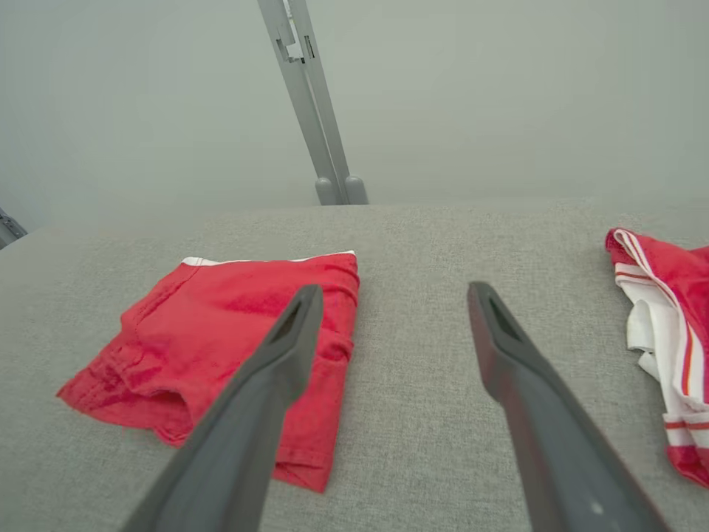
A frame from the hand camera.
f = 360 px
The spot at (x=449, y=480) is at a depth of 198 mm.
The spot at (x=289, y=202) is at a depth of 854 mm.
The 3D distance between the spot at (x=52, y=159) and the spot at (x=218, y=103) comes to 530 mm.
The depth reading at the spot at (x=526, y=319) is 261 mm.
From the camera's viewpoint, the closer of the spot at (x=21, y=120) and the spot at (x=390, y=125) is the spot at (x=390, y=125).
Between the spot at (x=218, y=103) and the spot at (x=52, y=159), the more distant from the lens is the spot at (x=52, y=159).
